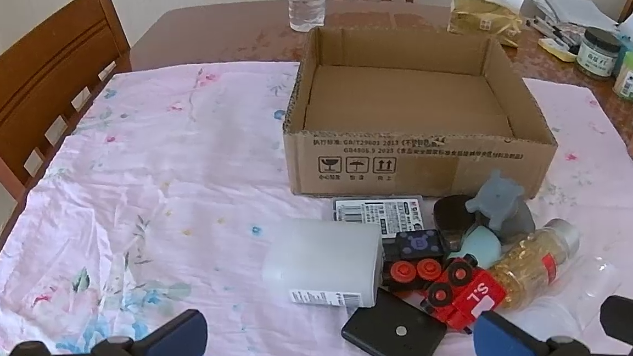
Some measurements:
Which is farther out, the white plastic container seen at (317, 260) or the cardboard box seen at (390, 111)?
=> the cardboard box
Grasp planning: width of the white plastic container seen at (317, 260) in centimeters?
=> 8.5 cm
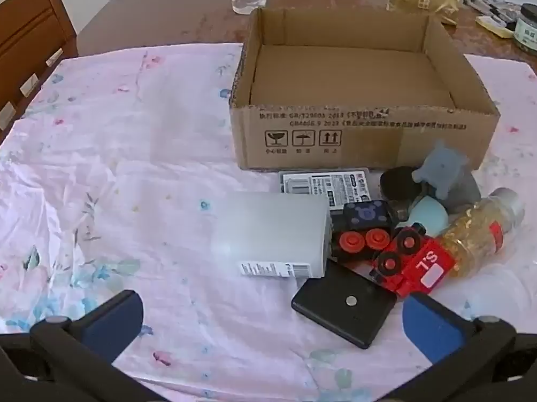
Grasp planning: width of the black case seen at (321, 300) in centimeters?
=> 6.6 cm
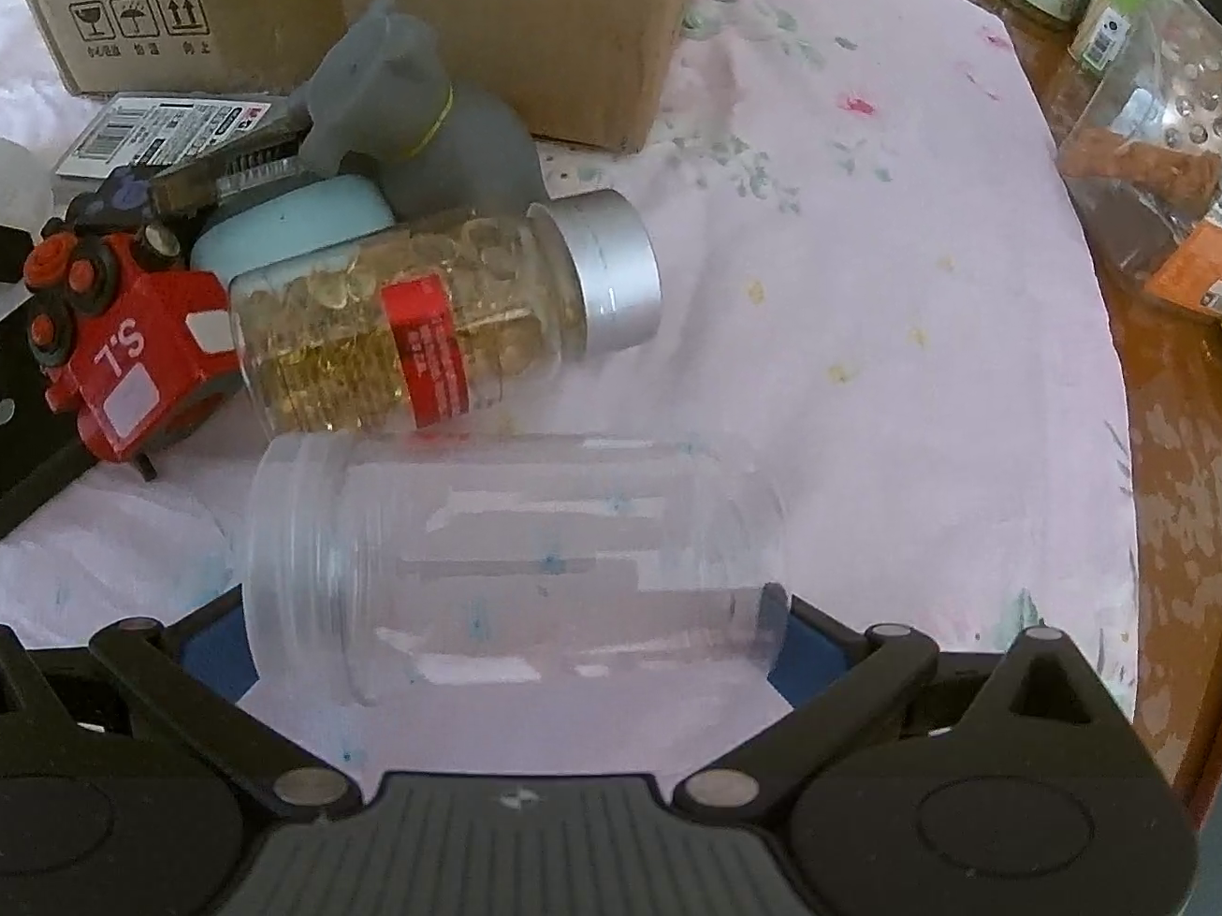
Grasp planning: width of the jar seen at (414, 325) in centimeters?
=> 4.3 cm
